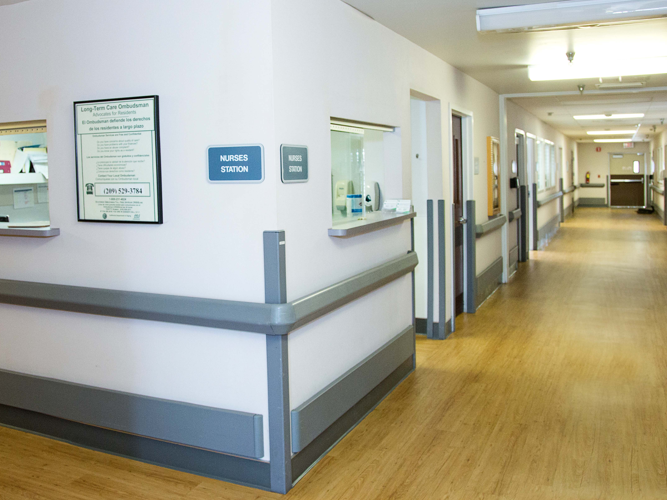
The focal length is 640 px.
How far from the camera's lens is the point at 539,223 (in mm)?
13149

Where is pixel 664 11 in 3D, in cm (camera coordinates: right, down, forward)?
(195, -141, 382)

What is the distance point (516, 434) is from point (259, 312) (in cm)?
179

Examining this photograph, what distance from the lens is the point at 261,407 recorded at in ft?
10.2

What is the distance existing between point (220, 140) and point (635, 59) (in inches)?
188

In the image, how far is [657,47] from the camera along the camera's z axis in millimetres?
5607

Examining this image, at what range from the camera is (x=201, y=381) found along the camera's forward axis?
322cm

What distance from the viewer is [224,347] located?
3.15 meters

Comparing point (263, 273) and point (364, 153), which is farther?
point (364, 153)

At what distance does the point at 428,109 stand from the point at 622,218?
15494mm

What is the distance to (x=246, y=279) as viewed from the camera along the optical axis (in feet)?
10.1

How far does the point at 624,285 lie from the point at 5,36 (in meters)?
7.62

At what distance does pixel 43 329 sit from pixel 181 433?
43.2 inches

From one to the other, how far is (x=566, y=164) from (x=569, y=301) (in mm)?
13400

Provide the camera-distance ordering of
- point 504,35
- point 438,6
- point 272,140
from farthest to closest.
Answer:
1. point 504,35
2. point 438,6
3. point 272,140

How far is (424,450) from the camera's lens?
3.58 metres

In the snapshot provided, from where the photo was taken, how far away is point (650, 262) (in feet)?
34.1

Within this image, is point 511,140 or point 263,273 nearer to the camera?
point 263,273

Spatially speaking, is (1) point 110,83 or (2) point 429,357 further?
(2) point 429,357

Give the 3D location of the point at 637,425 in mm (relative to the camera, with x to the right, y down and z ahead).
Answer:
(1797, 1039, 3887)

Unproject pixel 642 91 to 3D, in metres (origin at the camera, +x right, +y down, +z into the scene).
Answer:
(3.85, -1.98, 8.09)

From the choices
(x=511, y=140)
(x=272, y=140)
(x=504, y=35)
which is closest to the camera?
(x=272, y=140)

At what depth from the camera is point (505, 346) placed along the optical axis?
565 cm
